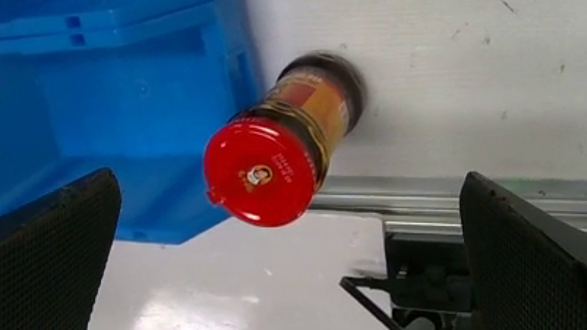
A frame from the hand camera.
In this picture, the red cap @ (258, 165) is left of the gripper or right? left
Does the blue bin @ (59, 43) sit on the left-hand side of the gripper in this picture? yes
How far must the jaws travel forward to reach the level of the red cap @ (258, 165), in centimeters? 9.7 cm
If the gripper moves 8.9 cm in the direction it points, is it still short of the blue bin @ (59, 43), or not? yes
